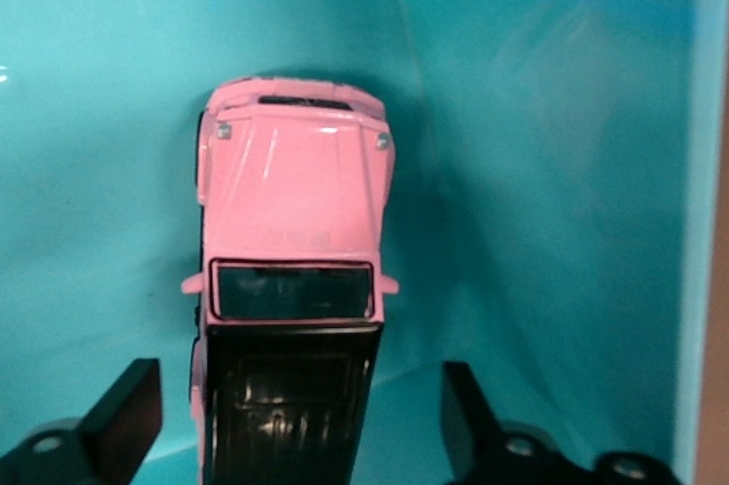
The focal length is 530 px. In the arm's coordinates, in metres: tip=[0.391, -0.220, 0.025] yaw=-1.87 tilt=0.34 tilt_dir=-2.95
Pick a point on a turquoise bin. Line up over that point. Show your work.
Turquoise bin: at (530, 6)
Spot straight below the gripper: (306, 378)
Offset right in the image ≈ 0.044 m
Offset up in the image ≈ 0.111 m
Image right, in the arm's axes = (cos(yaw), sin(yaw)) = (cos(-1.87), sin(-1.87)) = (-0.295, -0.956)
Image up, in the arm's axes = (-sin(yaw), cos(yaw)) = (0.956, -0.295)
Move = offset right × image right + offset up × image up = 0.044 × (-0.295, -0.956) + 0.111 × (0.956, -0.295) = (0.093, -0.075) m
Goal = tip + move = (0.391, -0.220) + (0.093, -0.075) = (0.484, -0.295) m
Length of the move = √(0.093² + (-0.075)²) = 0.119 m
Lined up to begin with (within 0.02 m)? 0.119 ≥ 0.02, so no
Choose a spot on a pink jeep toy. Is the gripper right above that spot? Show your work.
Pink jeep toy: at (297, 155)
Spot straight below the gripper: (306, 378)
Offset right in the image ≈ 0.000 m
Offset up in the image ≈ 0.075 m
Image right, in the arm's axes = (cos(yaw), sin(yaw)) = (cos(-1.87), sin(-1.87)) = (-0.295, -0.956)
Image up, in the arm's axes = (-sin(yaw), cos(yaw)) = (0.956, -0.295)
Move = offset right × image right + offset up × image up = 0.000 × (-0.295, -0.956) + 0.075 × (0.956, -0.295) = (0.072, -0.022) m
Goal = tip + move = (0.391, -0.220) + (0.072, -0.022) = (0.463, -0.242) m
Length of the move = √(0.072² + (-0.022)²) = 0.075 m
Lined up (within 0.02 m)? 0.075 ≥ 0.02, so no
